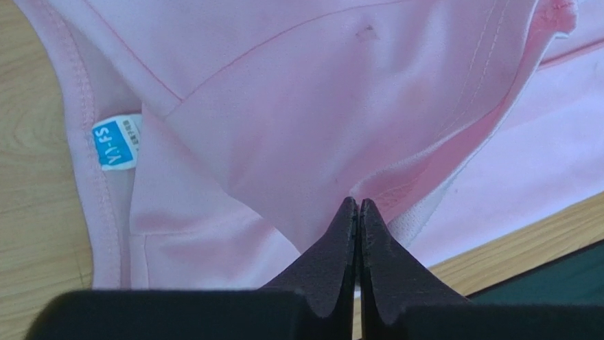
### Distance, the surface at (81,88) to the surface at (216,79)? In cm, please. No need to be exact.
About 6 centimetres.

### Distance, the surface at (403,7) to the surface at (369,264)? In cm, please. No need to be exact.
About 19 centimetres.

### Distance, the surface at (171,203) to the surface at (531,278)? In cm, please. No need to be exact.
About 26 centimetres.

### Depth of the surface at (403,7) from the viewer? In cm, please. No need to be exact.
Looks like 24 centimetres.

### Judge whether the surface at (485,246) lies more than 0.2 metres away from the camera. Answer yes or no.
Yes

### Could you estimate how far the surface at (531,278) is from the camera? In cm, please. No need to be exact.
The depth is 32 centimetres.

